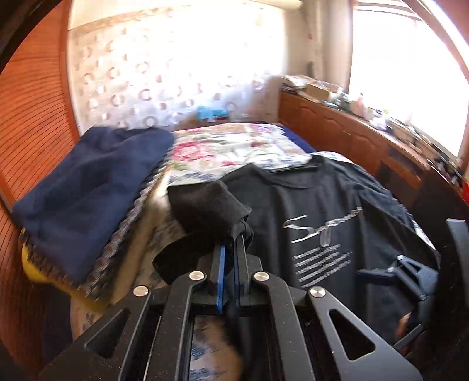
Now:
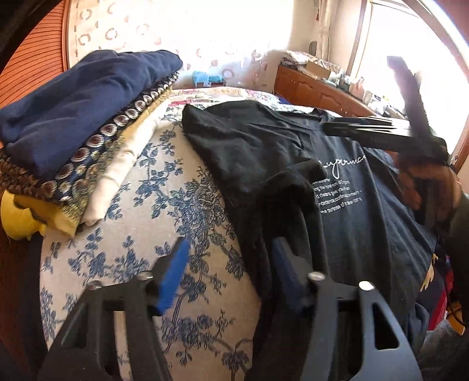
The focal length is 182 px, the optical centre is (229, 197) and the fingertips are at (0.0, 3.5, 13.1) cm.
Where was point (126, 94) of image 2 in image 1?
[124, 199]
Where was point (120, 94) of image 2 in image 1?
[120, 202]
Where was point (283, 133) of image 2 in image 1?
[275, 200]
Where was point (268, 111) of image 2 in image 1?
[262, 175]
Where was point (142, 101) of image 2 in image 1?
[140, 198]
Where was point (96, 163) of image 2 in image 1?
[114, 266]
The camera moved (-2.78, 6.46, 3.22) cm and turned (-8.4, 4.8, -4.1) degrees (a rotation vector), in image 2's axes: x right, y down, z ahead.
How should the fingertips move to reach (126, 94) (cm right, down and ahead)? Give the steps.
Same point in image 1: (124, 199)
Lens distortion: too large to triangulate
Depth by eye: about 12.8 cm
Right of the camera: about -9.6 cm
Down from the camera: about -9.7 cm
From the fingertips = (right, down, depth) - fingertips = (-9.6, -9.7, 12.8) - (0.0, 3.5, 13.1) = (-9.6, -13.2, -0.3) cm
Between the fingers? no
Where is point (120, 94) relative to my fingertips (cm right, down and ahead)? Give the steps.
Same point in image 1: (120, 202)
Lens distortion: too large to triangulate
Depth by eye: about 12.2 cm
Right of the camera: about -9.9 cm
Down from the camera: about -9.4 cm
From the fingertips = (right, down, depth) - fingertips = (-9.9, -9.4, 12.2) - (0.0, 3.5, 13.1) = (-9.9, -12.9, -0.9) cm
Between the fingers? no
